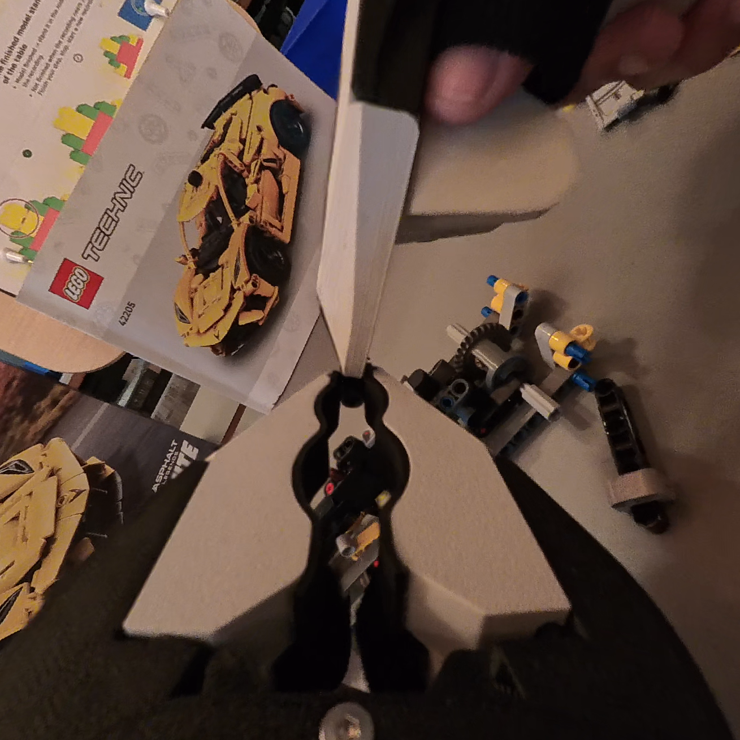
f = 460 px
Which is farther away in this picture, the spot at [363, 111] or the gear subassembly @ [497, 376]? Probably the gear subassembly @ [497, 376].
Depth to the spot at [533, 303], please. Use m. Roughly 0.222 m.
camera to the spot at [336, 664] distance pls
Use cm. Its depth is about 19.6 cm.
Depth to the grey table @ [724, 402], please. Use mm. It's 143 mm away.
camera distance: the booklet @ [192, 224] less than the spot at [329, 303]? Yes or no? No
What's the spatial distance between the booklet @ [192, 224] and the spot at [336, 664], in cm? Around 31.0 cm.
